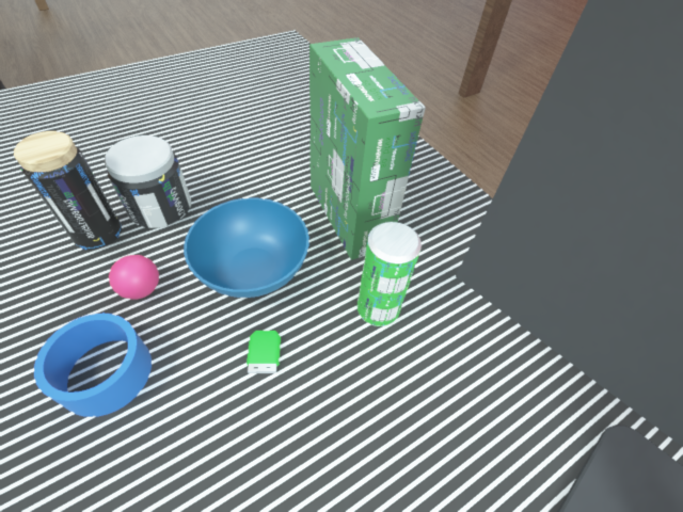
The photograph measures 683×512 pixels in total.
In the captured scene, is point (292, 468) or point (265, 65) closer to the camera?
point (292, 468)

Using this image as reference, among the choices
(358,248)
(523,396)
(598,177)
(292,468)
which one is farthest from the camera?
(358,248)

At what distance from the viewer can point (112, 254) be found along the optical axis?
0.529 meters

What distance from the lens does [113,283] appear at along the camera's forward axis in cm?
45.5

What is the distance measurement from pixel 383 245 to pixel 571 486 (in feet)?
0.964

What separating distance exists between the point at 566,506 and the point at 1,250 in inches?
27.94

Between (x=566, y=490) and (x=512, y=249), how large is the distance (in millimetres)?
264

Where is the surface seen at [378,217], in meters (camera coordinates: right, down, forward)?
(0.046, -0.048, 0.496)

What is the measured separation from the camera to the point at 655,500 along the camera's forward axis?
37.6cm

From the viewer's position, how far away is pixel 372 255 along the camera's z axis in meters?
0.391

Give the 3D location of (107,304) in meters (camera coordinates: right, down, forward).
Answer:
(-0.282, 0.058, 0.483)

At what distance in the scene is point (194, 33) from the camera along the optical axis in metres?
2.344

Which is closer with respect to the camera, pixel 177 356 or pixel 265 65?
pixel 177 356

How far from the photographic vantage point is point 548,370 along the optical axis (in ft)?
1.515

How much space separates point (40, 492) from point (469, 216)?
1.952 ft

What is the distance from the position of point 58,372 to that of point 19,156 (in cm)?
22.9

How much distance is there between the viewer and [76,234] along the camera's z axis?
0.500 m

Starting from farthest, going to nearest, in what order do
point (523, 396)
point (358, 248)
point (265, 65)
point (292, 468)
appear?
point (265, 65) → point (358, 248) → point (523, 396) → point (292, 468)

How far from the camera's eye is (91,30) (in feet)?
7.536

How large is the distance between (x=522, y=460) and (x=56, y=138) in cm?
59.8

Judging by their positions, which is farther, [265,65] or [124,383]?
[265,65]

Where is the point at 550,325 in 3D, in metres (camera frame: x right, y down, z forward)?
(0.160, 0.054, 0.308)

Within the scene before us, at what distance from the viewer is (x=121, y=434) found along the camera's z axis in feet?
1.296
